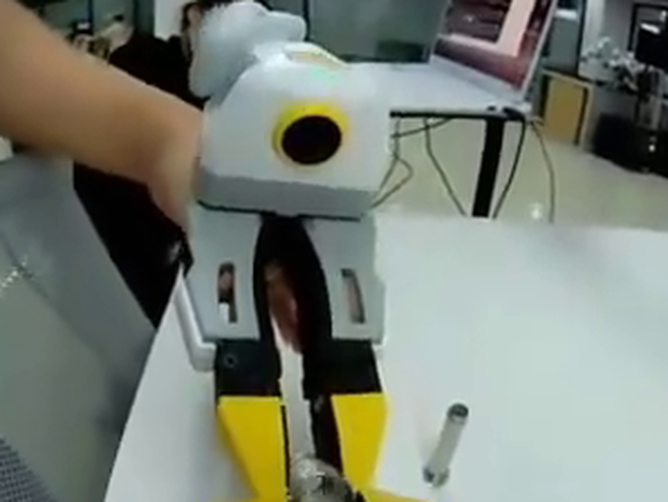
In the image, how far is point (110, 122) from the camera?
0.244 metres

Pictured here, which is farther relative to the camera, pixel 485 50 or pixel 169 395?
pixel 485 50

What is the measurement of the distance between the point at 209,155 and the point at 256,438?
10.4cm

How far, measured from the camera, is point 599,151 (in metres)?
4.237

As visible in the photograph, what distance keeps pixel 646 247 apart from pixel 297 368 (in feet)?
1.837

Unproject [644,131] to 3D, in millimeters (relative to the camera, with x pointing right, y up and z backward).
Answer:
(3137, 1275, -3969)

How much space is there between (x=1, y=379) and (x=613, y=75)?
5375 millimetres

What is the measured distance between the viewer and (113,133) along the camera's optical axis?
245mm

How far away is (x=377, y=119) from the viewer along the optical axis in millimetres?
171

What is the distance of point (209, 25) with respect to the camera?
6.72 inches

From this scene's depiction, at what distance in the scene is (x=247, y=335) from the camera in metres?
0.165

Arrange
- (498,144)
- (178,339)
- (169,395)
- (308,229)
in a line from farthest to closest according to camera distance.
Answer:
(498,144) > (178,339) > (169,395) > (308,229)

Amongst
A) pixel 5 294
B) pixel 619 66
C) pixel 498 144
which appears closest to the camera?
pixel 5 294

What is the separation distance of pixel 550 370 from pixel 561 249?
262mm

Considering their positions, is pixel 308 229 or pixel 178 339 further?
pixel 178 339

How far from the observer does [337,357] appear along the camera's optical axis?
173 mm

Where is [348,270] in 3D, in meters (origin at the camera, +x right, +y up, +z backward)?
(0.006, -0.008, -0.197)

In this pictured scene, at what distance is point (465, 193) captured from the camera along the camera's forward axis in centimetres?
267.9

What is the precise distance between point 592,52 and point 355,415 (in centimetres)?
543.1

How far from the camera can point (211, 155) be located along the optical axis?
17.3 centimetres

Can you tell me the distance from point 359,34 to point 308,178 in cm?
526.1

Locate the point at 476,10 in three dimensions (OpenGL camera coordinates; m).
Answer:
(0.241, 0.408, -0.703)

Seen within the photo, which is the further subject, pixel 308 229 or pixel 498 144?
pixel 498 144
